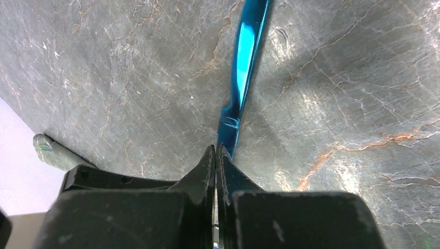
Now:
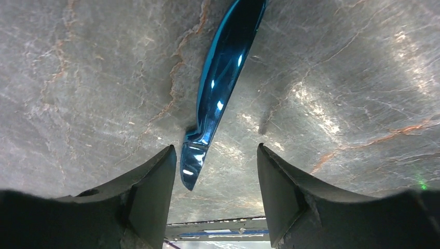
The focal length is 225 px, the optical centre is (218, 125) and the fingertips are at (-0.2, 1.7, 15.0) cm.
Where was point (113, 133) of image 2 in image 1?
[160, 83]
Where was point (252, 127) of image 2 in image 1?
[266, 102]
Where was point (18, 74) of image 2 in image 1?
[123, 15]
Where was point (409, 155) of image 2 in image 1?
[402, 175]
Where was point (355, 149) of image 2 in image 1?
[350, 152]
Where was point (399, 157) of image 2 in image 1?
[392, 175]
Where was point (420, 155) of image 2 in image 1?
[413, 178]
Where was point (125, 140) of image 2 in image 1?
[166, 93]
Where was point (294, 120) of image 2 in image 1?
[301, 102]
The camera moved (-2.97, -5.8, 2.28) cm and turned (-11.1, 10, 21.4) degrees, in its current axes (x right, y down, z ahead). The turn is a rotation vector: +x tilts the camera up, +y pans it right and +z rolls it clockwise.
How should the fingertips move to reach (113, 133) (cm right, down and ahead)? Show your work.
Match in image 1: (160, 83)
Lens distortion: small
Without the rotation = (160, 83) rotated by (11.1, -10, -21.4) degrees = (91, 67)
Disparity in y = 67 − 133 = -66 px
Pixels from centre = 67 − 125 = -58 px
Depth = (focal length × move down − pixels from centre × move ahead) ÷ disparity = (225 × (-5.8) − (-58) × 2.28) ÷ (-66) = (-1305 − (-132.24)) ÷ (-66) = -1172.76 ÷ (-66) = 17.8 cm
Right of the camera = (x − centre x) × depth ÷ focal length = (113 − 218) × 17.8 ÷ 225 = -8.3 cm
Down from the camera = (y − centre y) × depth ÷ focal length = (133 − 125) × 17.8 ÷ 225 = 0.6 cm
From the fingertips = (right, down, depth) − fingertips = (-8.3, 0.6, 17.8) − (-0.2, 1.7, 15.0) = (-8.1, -1.1, 2.8) cm
Between the fingers? no
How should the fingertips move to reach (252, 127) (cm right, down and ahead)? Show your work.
Match in image 1: (266, 102)
Lens distortion: small
Without the rotation = (266, 102) rotated by (11.1, -10, -21.4) degrees = (208, 49)
Disparity in y = 49 − 127 = -78 px
Pixels from centre = 49 − 125 = -76 px
Depth = (focal length × move down − pixels from centre × move ahead) ÷ disparity = (225 × (-5.8) − (-76) × 2.28) ÷ (-78) = (-1305 − (-173.28)) ÷ (-78) = -1131.72 ÷ (-78) = 14.5 cm
Right of the camera = (x − centre x) × depth ÷ focal length = (252 − 218) × 14.5 ÷ 225 = 2.2 cm
Down from the camera = (y − centre y) × depth ÷ focal length = (127 − 125) × 14.5 ÷ 225 = 0.1 cm
From the fingertips = (right, down, depth) − fingertips = (2.2, 0.1, 14.5) − (-0.2, 1.7, 15.0) = (2.4, -1.6, -0.5) cm
Between the fingers? maybe
